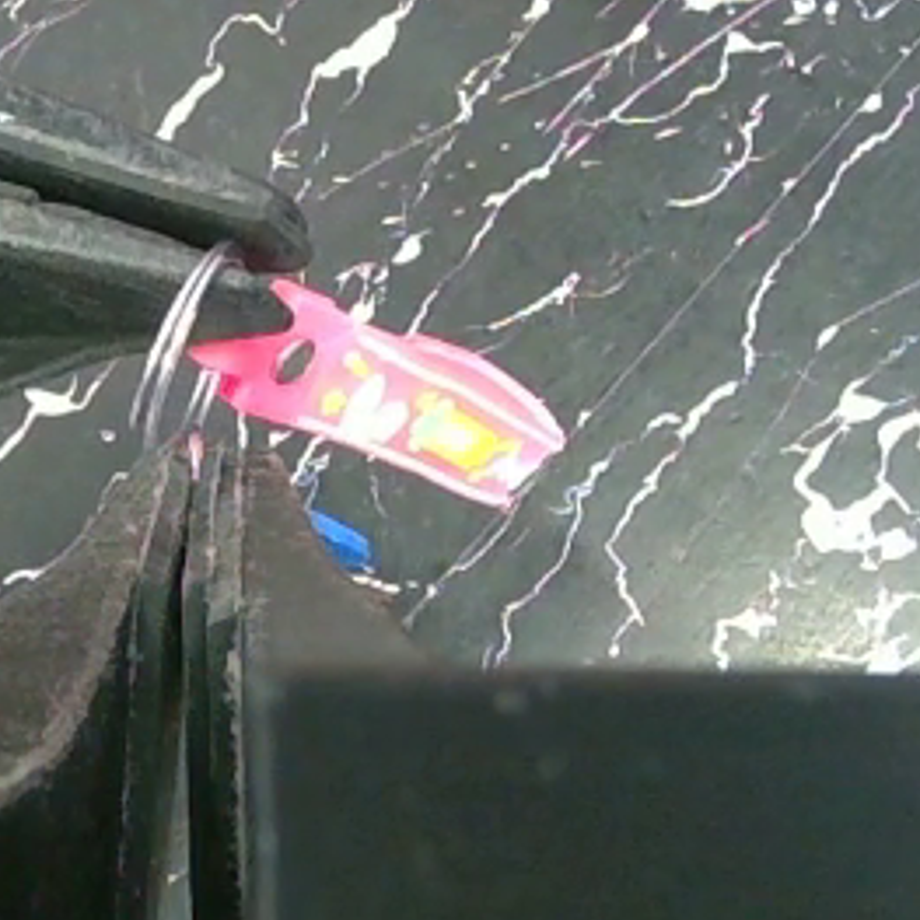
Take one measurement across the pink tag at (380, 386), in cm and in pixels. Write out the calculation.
Physical size: about 1.6 cm
Edges: (357, 449), (401, 335)
Size in the image = sqrt((401 - 357)^2 + (449 - 335)^2) = 122 px
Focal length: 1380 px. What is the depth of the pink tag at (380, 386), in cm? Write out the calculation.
Distance = focal length * physical size / size in the image = 1380 * 1.6 / 122 = 18.1 cm
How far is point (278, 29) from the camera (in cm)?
42.9
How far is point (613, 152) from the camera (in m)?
0.378
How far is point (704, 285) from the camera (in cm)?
35.6
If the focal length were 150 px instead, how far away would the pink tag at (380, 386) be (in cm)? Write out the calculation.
Distance = focal length * physical size / size in the image = 150 * 1.6 / 122 = 2.0 cm
